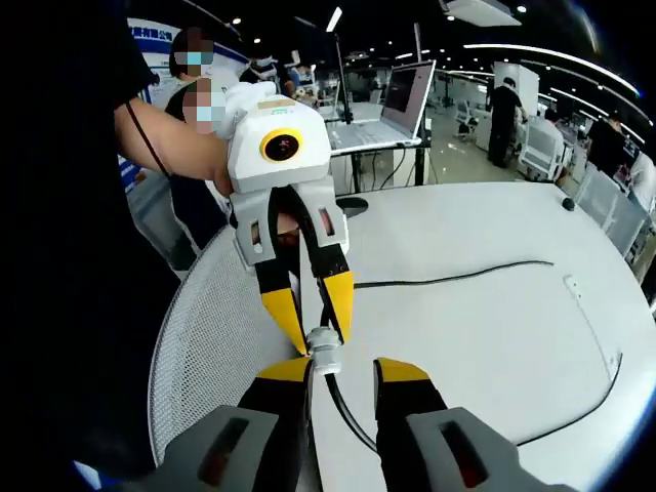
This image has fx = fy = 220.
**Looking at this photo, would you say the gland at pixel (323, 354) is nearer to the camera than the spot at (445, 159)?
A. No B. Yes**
B.

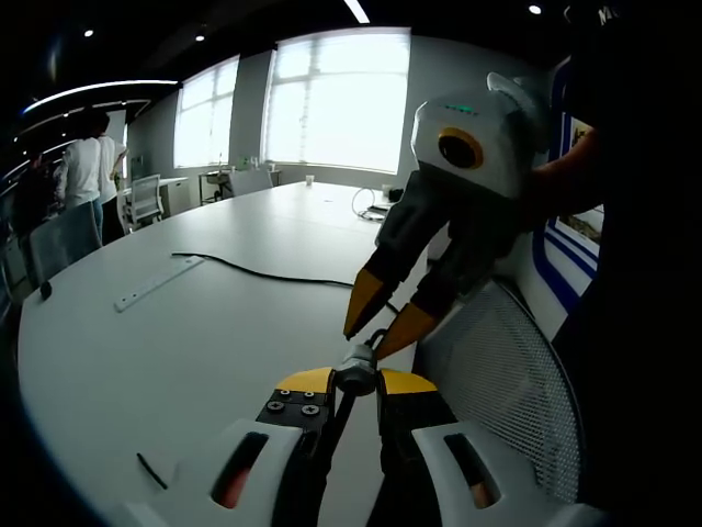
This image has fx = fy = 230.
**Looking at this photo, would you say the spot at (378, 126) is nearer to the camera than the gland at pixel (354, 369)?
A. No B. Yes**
A.

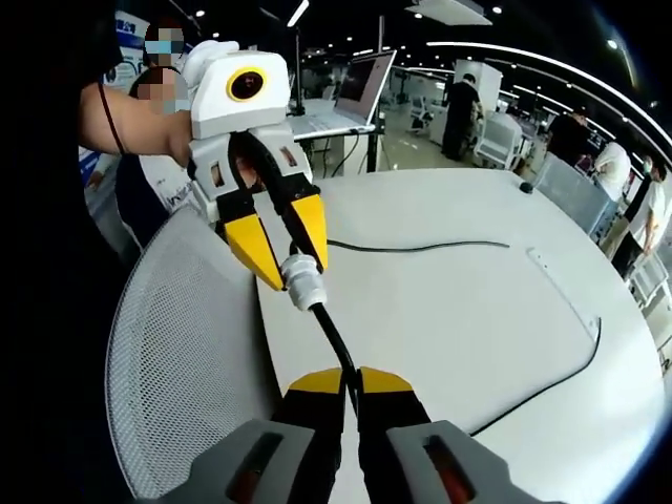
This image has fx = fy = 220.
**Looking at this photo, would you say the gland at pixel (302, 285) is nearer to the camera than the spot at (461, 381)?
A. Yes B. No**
A.

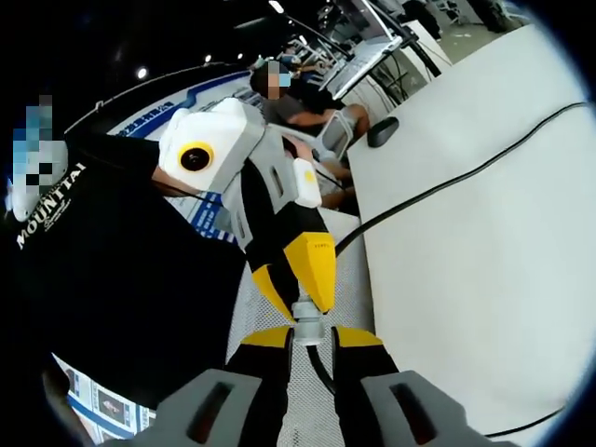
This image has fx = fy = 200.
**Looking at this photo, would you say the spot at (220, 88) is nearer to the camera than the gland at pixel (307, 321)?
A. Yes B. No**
B.

